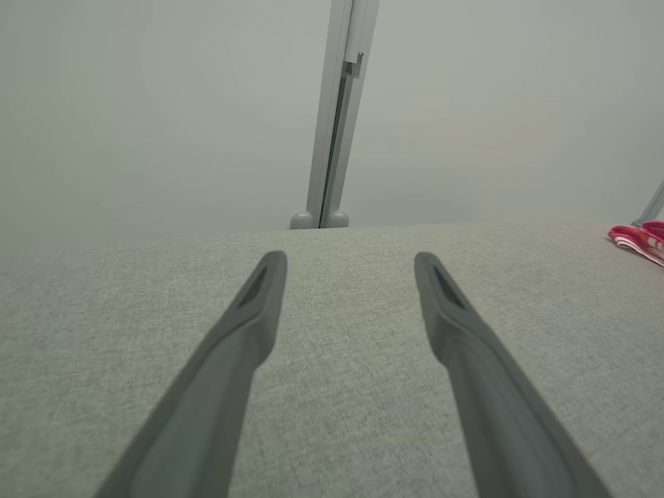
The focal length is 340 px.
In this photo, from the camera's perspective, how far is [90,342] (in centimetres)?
16.7

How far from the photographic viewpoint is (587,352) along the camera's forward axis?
0.19 meters

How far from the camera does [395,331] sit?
18.9 cm

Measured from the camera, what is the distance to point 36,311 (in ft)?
0.60

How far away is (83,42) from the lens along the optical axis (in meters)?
0.40

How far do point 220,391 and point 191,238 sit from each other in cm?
22.4

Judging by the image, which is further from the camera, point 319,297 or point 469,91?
point 469,91

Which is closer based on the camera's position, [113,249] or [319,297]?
[319,297]

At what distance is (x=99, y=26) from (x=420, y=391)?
504 millimetres

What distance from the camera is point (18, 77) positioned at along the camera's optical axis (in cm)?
39.6

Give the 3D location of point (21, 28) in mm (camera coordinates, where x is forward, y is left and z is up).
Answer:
(373, 340, 242)

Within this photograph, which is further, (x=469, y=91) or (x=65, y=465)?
(x=469, y=91)

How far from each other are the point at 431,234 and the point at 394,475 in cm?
22.9

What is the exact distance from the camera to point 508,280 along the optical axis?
252 mm

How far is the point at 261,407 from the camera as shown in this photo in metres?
0.14

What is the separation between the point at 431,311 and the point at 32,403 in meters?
0.16

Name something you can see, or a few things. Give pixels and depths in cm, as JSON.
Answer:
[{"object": "plain pale wall", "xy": [93, 103], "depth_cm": 43.1}, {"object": "upright pale metal post", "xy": [337, 111], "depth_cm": 55.1}]

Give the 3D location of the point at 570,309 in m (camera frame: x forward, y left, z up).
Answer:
(0.228, -0.170, -0.043)
